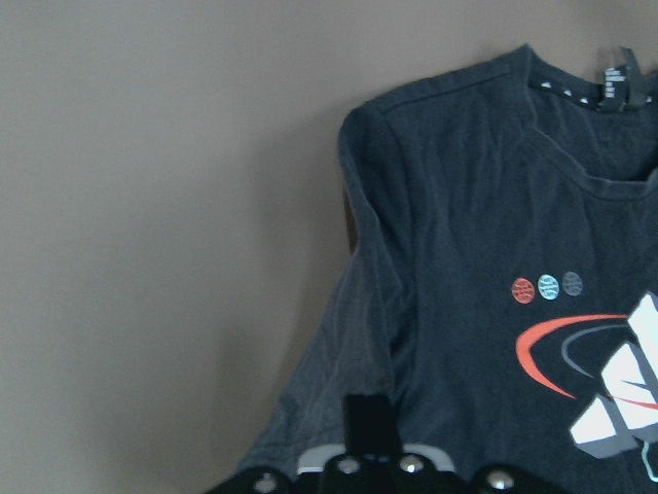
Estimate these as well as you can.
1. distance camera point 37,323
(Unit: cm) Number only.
22.3
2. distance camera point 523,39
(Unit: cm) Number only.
38.0
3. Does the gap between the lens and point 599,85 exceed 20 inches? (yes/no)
no
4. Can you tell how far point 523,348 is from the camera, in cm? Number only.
32.4
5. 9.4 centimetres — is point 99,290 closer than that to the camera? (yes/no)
no
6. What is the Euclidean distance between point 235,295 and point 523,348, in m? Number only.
0.199
